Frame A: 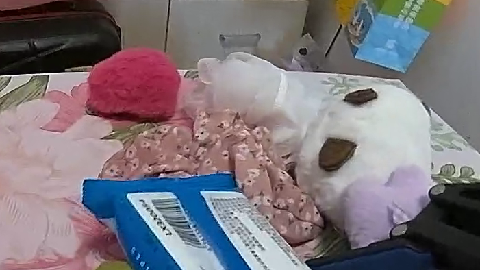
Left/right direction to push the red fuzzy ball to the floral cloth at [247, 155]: right.
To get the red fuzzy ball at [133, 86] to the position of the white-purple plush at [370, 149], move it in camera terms 12.7cm right, 4.9cm down and 7.7cm back.
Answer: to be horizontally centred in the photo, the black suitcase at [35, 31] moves right.
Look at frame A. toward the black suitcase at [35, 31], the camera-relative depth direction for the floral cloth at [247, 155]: farther
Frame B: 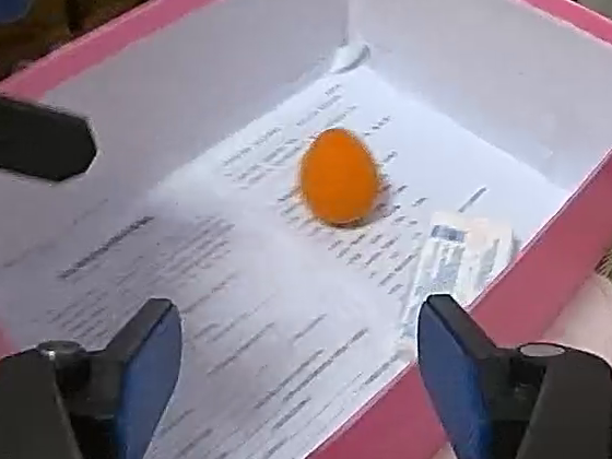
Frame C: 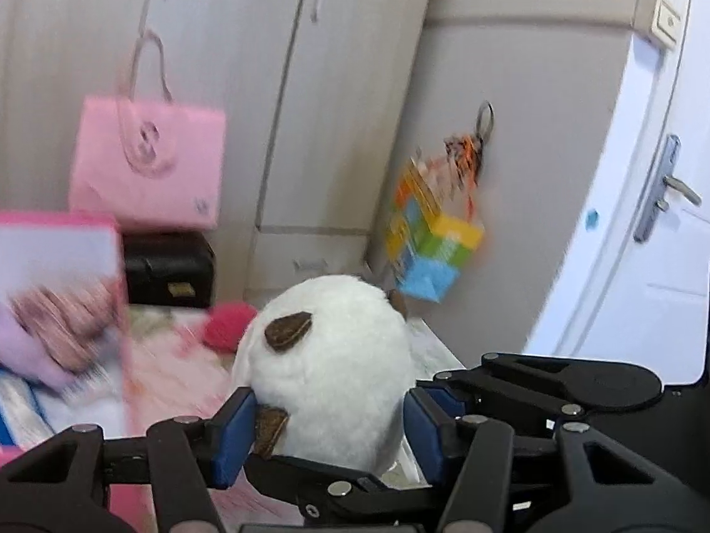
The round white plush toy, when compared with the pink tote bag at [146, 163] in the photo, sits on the right.
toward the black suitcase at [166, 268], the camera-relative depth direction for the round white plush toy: farther
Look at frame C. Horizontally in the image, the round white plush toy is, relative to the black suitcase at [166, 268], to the right.
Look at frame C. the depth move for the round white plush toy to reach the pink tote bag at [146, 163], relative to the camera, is farther
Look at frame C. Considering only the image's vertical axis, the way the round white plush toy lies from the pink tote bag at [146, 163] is down.
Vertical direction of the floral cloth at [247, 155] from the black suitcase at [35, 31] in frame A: down
